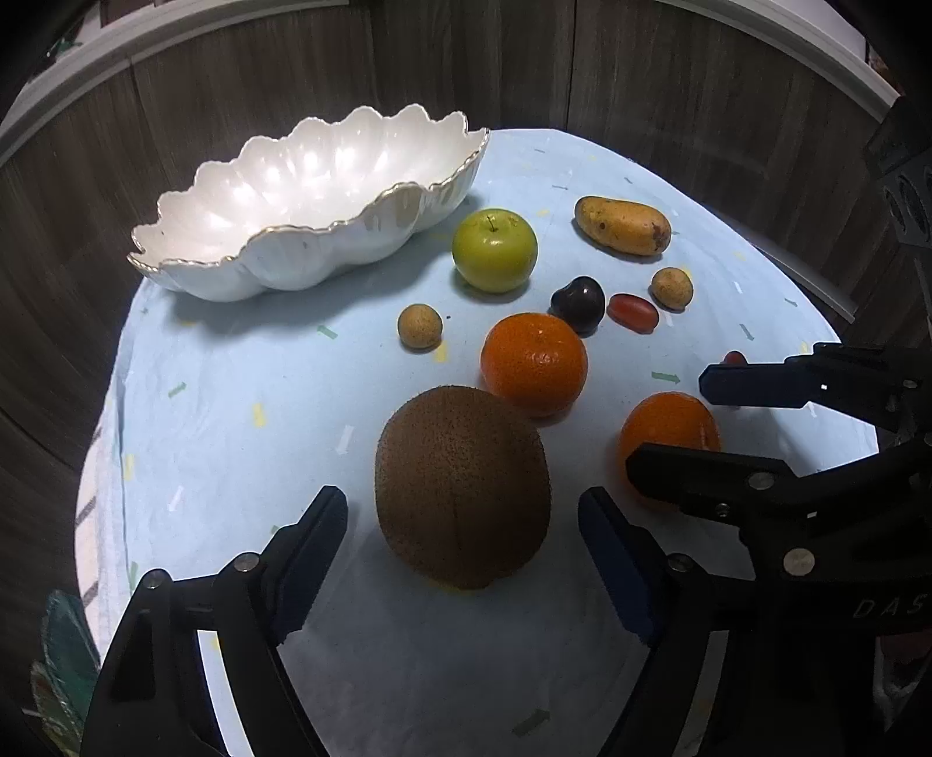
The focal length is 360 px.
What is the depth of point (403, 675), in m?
0.10
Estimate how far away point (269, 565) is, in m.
0.07
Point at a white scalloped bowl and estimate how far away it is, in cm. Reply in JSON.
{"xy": [325, 198], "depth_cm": 27.8}
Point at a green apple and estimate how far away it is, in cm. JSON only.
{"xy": [493, 243], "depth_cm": 17.1}
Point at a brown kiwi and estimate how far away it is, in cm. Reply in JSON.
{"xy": [461, 463], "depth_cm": 9.2}
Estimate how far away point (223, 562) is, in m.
0.12
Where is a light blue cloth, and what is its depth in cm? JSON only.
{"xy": [237, 408], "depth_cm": 15.8}
